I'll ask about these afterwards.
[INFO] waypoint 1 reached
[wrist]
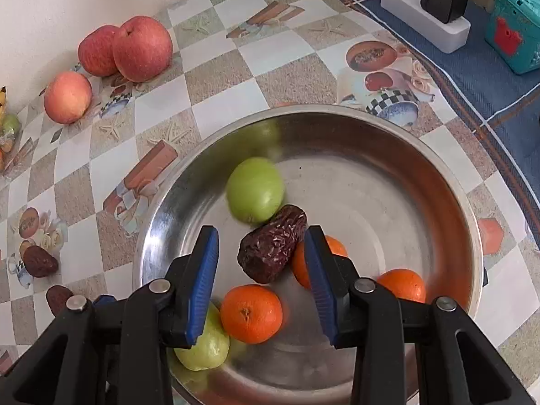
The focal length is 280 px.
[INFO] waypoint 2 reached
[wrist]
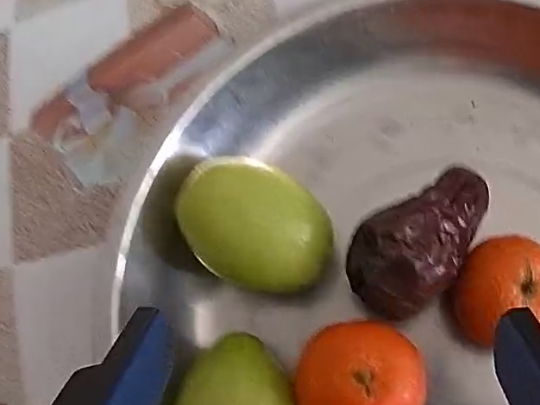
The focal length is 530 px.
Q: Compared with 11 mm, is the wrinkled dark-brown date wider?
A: yes
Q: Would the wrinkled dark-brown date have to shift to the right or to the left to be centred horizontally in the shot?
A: left
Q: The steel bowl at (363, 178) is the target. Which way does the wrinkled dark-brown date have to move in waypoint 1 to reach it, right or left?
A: right
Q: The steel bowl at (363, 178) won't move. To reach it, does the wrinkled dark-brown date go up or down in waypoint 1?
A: up
